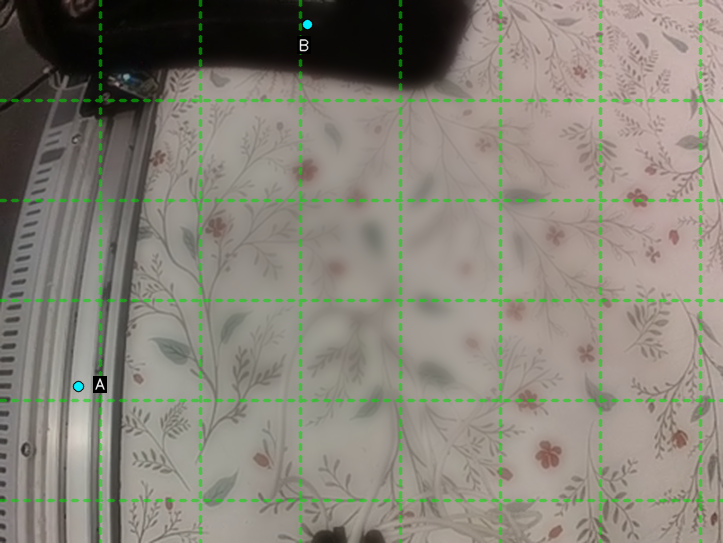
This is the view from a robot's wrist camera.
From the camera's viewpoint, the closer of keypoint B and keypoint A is keypoint B.
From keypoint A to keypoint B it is 33.9 centimetres.
